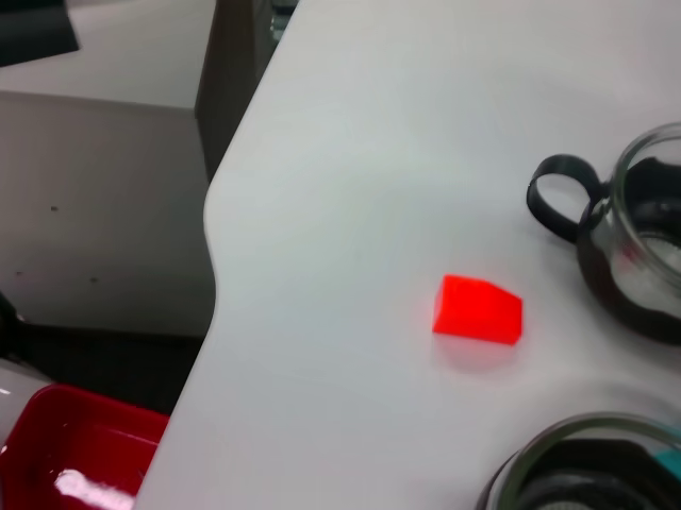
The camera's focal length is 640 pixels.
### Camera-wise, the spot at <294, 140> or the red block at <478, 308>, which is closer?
the red block at <478, 308>

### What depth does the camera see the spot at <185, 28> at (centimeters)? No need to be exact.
approx. 58 centimeters

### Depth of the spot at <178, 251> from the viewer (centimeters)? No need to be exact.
approx. 69 centimeters

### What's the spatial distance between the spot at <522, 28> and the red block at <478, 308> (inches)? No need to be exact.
approx. 7 inches

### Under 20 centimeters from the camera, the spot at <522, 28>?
no

